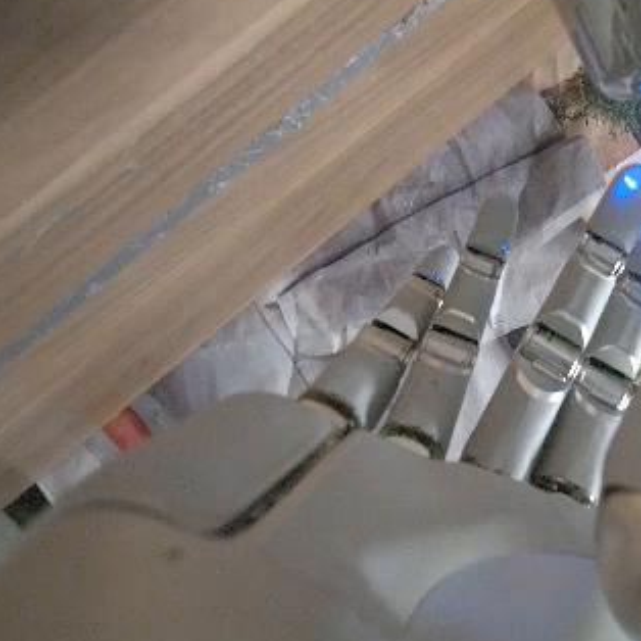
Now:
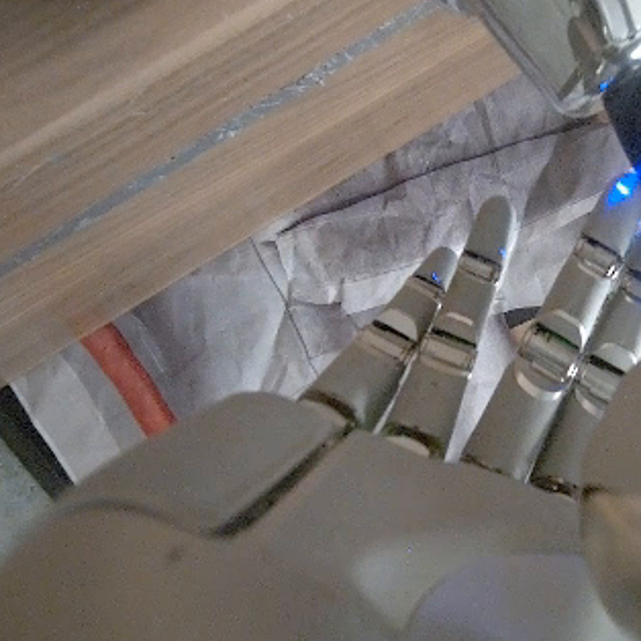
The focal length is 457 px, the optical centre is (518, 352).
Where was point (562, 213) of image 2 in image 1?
[546, 228]
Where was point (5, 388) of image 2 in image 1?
[32, 488]
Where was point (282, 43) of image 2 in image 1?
[257, 86]
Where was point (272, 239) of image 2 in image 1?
[274, 301]
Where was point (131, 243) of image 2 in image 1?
[140, 312]
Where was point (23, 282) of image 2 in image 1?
[41, 360]
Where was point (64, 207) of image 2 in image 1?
[73, 271]
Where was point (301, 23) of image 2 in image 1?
[271, 64]
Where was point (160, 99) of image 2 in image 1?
[151, 149]
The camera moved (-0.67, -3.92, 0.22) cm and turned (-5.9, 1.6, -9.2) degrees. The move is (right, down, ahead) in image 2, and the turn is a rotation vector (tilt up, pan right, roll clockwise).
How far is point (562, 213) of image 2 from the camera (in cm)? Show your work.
In image 1: (546, 228)
Lens distortion: small, but non-square pixels can throw off triangulation
Estimated depth ≈ 56.3 cm
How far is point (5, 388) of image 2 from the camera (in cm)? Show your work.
In image 1: (32, 488)
Lens distortion: small, but non-square pixels can throw off triangulation
Estimated depth ≈ 55.2 cm
